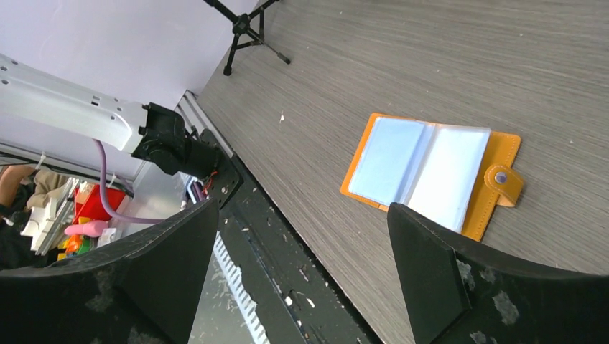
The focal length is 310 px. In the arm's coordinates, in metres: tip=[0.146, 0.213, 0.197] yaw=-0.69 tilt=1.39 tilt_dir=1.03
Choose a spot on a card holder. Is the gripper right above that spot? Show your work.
Card holder: pixel (431, 175)
Going straight down, the gripper lands at: (436, 262)
Offset right in the picture ≈ 0.013 m
Offset up in the picture ≈ 0.078 m
Picture right, in the arm's axes = (cos(yaw), sin(yaw)) = (cos(-0.69), sin(-0.69)) = (0.771, -0.637)
Picture up, in the arm's axes = (-sin(yaw), cos(yaw)) = (0.637, 0.771)
Move = offset right × picture right + offset up × picture up = 0.013 × (0.771, -0.637) + 0.078 × (0.637, 0.771) = (0.060, 0.052) m
New position = tip + move = (0.146, 0.213) + (0.060, 0.052) = (0.206, 0.265) m
Length of the move = √(0.060² + 0.052²) = 0.079 m
Lined up (within 0.02 m)? 0.079 ≥ 0.02, so no
